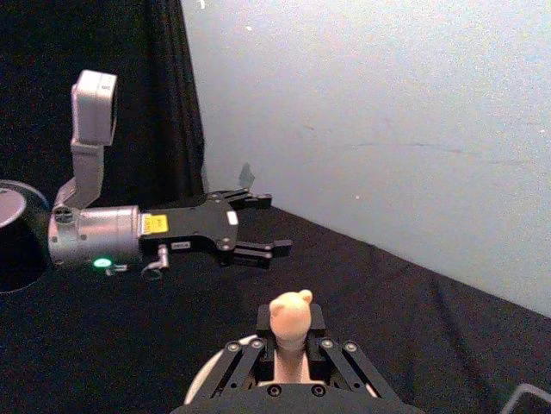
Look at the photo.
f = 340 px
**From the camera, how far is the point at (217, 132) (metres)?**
Roughly 0.880 metres.

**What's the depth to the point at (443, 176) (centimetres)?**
I'd say 45.4 centimetres.

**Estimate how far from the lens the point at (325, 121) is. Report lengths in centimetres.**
Roughly 59.1 centimetres from the viewpoint.

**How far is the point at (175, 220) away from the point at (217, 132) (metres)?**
Just about 0.578 metres.

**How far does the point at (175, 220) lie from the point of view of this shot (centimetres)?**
About 34.2 centimetres.

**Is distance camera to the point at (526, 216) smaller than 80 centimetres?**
Yes

